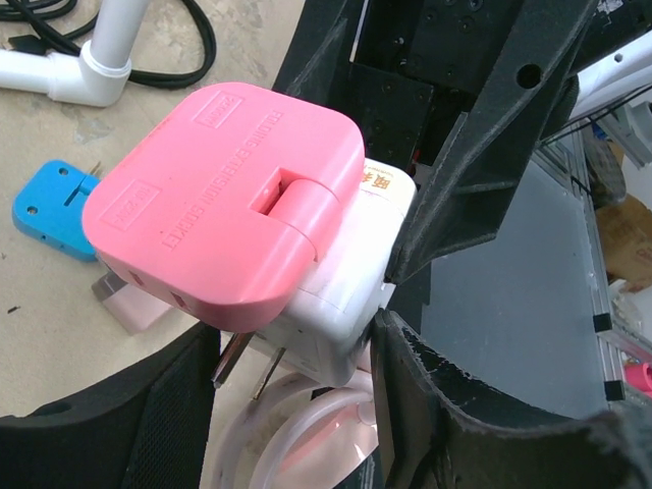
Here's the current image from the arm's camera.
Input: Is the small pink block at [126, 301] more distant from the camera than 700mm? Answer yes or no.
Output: No
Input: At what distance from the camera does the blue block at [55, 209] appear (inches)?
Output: That's 11.3in.
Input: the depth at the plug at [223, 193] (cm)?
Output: It's roughly 9.4cm from the lens.
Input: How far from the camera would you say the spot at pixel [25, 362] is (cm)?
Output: Roughly 26.2cm.
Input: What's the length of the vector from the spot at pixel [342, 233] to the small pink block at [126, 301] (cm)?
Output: Estimated: 23.4cm.
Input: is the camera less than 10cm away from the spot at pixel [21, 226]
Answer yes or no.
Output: No
